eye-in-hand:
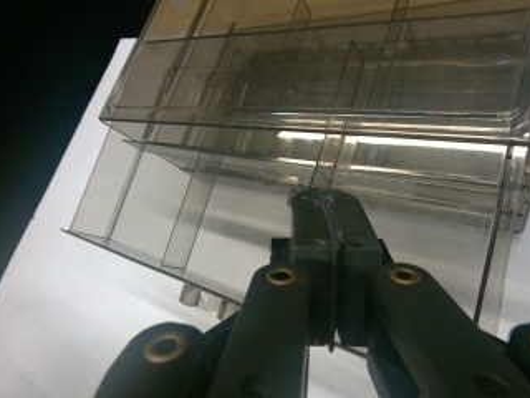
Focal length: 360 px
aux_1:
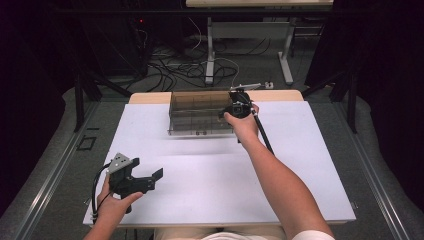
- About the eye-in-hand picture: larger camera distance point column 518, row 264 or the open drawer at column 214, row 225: open drawer at column 214, row 225
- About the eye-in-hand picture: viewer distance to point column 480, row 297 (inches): 4
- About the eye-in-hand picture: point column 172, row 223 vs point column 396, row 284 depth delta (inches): 10
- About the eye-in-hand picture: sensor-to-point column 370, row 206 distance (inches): 9
